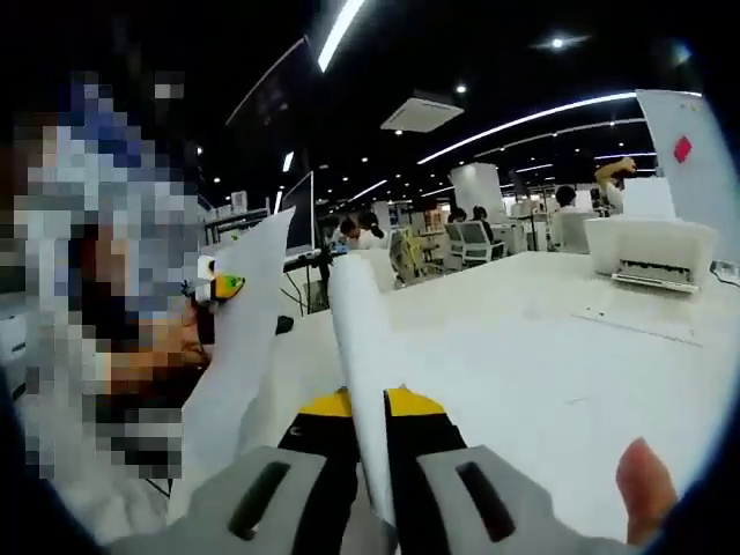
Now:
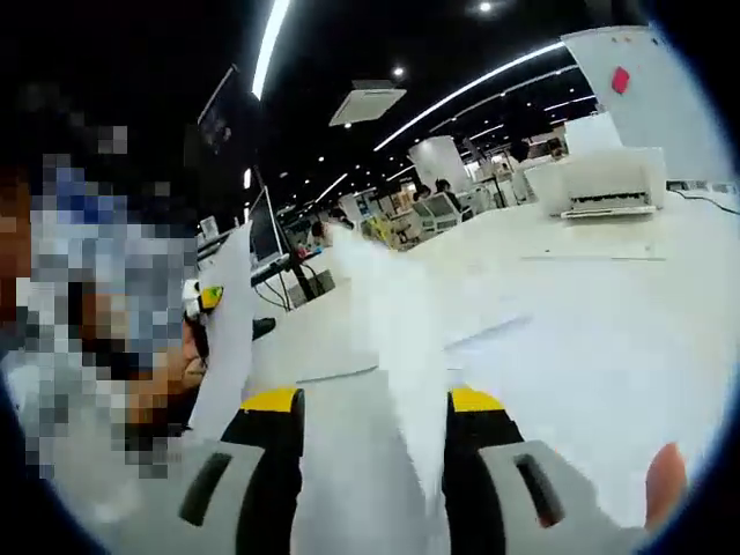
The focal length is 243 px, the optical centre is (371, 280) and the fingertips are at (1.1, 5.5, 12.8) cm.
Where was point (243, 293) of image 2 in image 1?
[270, 286]
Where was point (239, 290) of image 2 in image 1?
[265, 283]
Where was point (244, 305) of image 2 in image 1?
[271, 302]
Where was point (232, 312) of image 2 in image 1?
[251, 311]
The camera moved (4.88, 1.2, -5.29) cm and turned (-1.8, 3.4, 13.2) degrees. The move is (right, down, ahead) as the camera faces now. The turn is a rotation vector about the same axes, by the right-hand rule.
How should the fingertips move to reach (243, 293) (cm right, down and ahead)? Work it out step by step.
Same point in image 1: (270, 286)
Lens distortion: too large to triangulate
Depth ~ 28.8 cm
Right of the camera ~ -16.8 cm
Down from the camera ~ 1.6 cm
From the fingertips = (right, down, depth) - fingertips = (-16.8, 1.6, 28.8) - (1.1, 5.5, 12.8) = (-17.9, -3.9, 16.0) cm
Between the fingers? no
